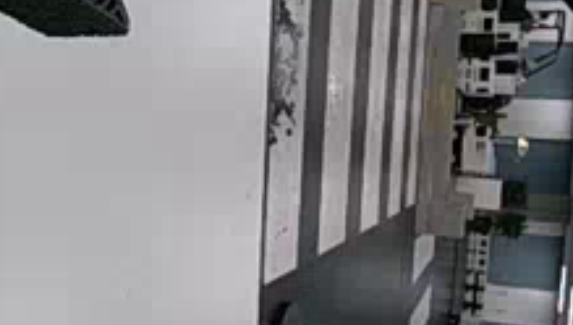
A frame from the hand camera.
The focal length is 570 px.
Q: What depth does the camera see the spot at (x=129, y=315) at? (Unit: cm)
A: It's 39.5 centimeters away.
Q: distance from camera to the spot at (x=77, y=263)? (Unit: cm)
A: Its depth is about 34.7 centimeters.
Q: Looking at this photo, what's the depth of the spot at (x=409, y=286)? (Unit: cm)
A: About 646.1 centimeters.
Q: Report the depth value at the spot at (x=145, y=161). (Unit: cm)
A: I'd say 40.5 centimeters.
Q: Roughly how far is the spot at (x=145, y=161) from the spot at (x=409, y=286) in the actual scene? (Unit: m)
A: Looks like 6.412 meters.
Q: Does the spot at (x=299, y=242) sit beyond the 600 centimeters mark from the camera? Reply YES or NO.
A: NO.
